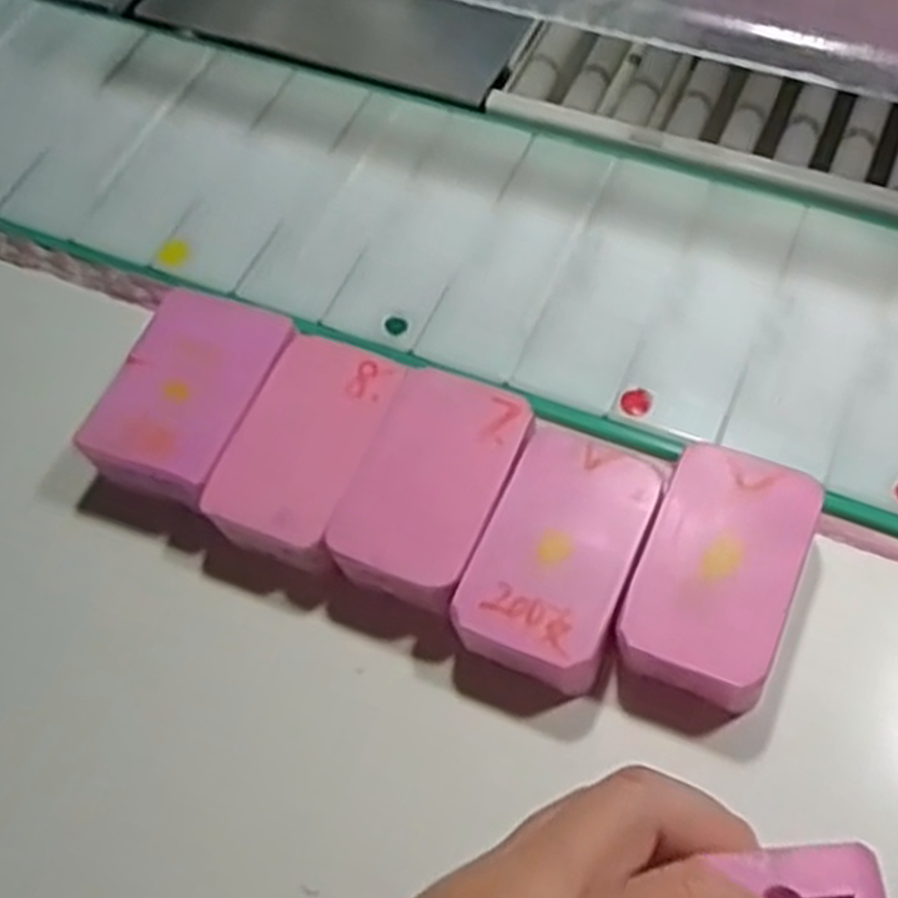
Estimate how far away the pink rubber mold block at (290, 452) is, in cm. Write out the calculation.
Edge pixels: (341, 343), (255, 551)
True span ≈ 7.5 cm
Span in pixels = √((341 - 255)² + (551 - 343)²) = 225 px
Focal length ≈ 1060 px
Depth = focal length × true span / span in pixels = 1060 × 7.5 / 225 = 35.3 cm
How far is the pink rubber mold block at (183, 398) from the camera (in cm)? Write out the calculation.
Edge pixels: (232, 301), (125, 488)
True span ≈ 7.3 cm
Span in pixels = √((232 - 125)² + (488 - 301)²) = 215 px
Depth = focal length × true span / span in pixels = 1060 × 7.3 / 215 = 36.0 cm
